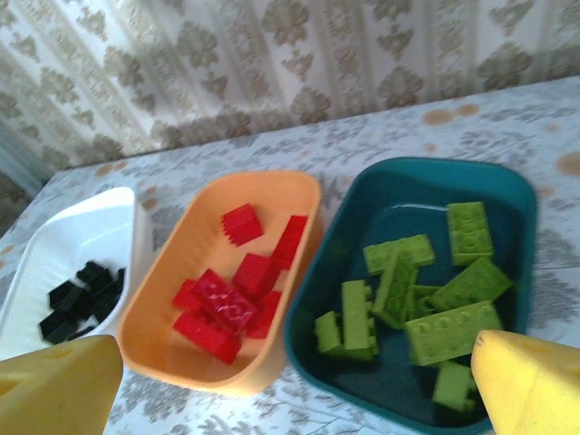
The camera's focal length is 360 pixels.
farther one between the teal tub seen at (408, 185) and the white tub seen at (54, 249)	the white tub
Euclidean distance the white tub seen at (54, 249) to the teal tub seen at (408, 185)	19.2 inches
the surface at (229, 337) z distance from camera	13.0 inches
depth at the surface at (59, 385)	2.8 inches
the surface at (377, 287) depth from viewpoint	13.7 inches
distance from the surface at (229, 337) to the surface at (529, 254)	10.2 inches
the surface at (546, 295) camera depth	11.8 inches
